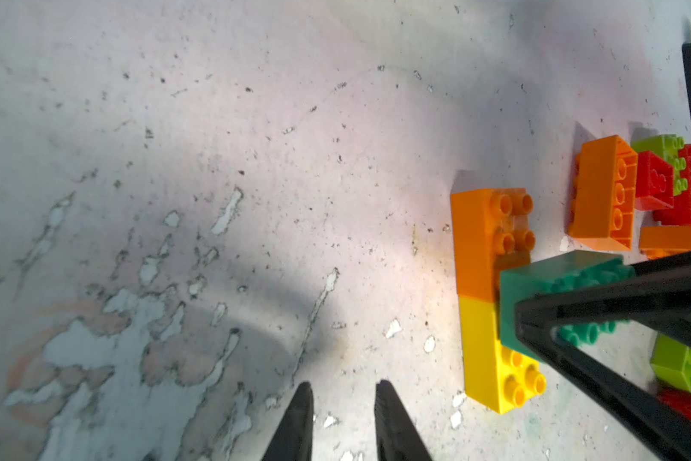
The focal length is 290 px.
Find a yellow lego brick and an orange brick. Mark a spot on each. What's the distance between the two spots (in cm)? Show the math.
Yellow lego brick: pixel (503, 378), depth: about 13.1 cm
Orange brick: pixel (495, 239), depth: about 12.8 cm
Difference across the image: about 5.9 cm
Depth difference = 13.1 - 12.8 = 0.3 cm
Distance = sqrt(difference across the image^2 + depth difference^2) = sqrt(5.9^2 + 0.3^2) = 5.9 cm
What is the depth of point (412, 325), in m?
0.13
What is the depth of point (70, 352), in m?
0.08
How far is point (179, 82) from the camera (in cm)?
9.2
